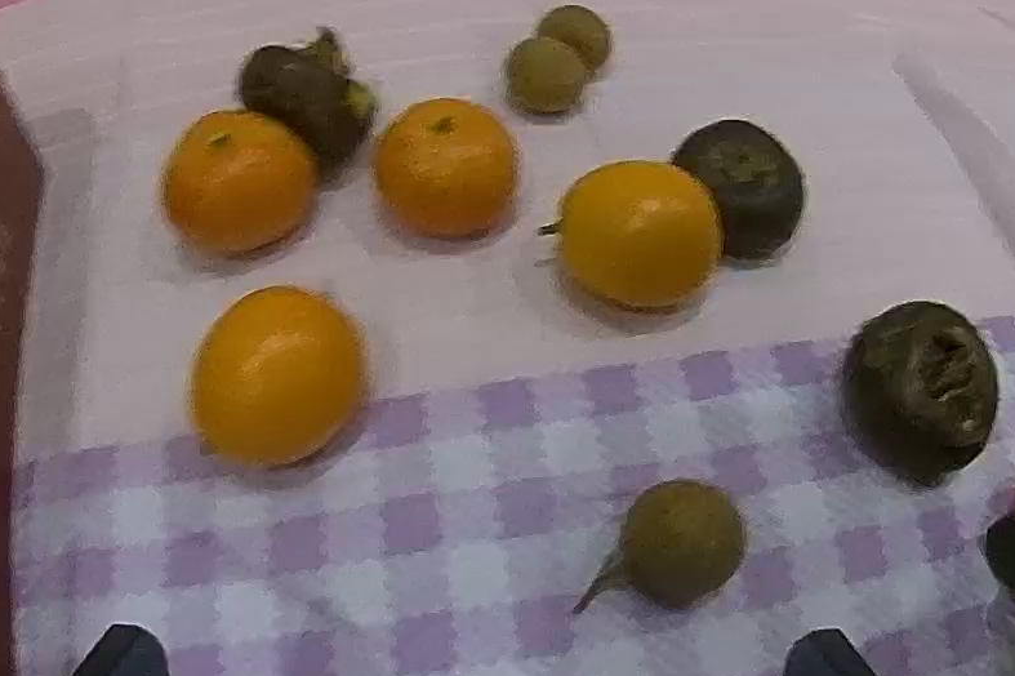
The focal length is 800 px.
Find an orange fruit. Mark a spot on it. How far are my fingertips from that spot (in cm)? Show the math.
Where the fingertips would meet: pixel (471, 622), depth ≈ 13.1 cm
Orange fruit: pixel (280, 359), depth ≈ 16.0 cm
Ahead = object depth - fingertip depth = 16.0 - 13.1 = 2.9 cm
Right of the fingertips ≈ -3.9 cm
Down from the fingertips ≈ -4.6 cm
Straight-line distance = sqrt(ahead^2 + right^2 + down^2) = sqrt(2.9^2 + (-3.9)^2 + (-4.6)^2) = 6.7 cm
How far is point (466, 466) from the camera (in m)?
0.181
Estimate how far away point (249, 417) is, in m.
0.161
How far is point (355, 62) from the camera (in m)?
0.250
